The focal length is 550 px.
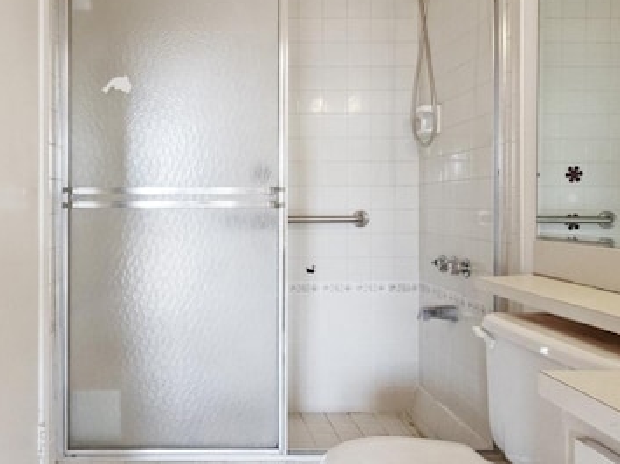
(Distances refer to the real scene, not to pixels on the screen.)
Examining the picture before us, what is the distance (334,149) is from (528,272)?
45.5 inches

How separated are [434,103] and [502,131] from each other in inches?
23.5

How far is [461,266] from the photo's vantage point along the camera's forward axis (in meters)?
2.22

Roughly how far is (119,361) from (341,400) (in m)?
1.20

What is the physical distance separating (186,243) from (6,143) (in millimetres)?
688

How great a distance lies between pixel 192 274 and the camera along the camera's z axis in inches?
74.7

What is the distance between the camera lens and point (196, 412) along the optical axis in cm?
190

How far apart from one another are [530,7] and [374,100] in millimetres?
915

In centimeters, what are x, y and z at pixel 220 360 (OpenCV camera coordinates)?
(-32, 45, 192)

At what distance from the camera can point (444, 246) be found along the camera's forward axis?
242 centimetres

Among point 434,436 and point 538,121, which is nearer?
point 538,121

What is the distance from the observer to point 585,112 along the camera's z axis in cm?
162

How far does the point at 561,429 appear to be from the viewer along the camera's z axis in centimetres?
122

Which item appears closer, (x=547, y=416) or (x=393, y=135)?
(x=547, y=416)

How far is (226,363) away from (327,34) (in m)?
1.63

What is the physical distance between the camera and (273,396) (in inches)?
76.7

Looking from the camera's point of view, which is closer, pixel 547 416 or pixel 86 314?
pixel 547 416

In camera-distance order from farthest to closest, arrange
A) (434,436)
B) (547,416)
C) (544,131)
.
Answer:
1. (434,436)
2. (544,131)
3. (547,416)

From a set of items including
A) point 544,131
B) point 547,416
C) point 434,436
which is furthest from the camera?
point 434,436

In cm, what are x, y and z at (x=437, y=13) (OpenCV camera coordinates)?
(55, -97, 250)

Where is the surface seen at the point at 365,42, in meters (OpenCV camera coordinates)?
(0.26, -0.90, 2.66)

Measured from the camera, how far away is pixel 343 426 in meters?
2.51

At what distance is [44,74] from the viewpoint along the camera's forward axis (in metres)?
1.66
